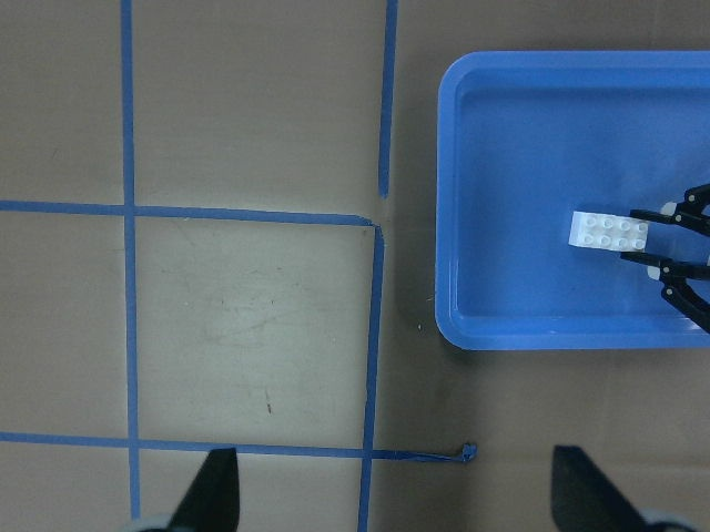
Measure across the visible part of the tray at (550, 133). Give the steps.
Physical span ≈ 26.4 cm
Edges: (572, 52), (572, 347)
Apparent span = 347 - 52 = 295 px
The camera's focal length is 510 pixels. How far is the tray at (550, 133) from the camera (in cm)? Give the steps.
Depth = focal length × physical span / apparent span = 510 × 26.4 / 295 = 45.6 cm
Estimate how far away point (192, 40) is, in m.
0.47
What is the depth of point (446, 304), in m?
0.48
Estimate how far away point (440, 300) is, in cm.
47.5
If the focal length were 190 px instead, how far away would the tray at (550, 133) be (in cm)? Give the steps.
Depth = focal length × physical span / apparent span = 190 × 26.4 / 295 = 17.0 cm
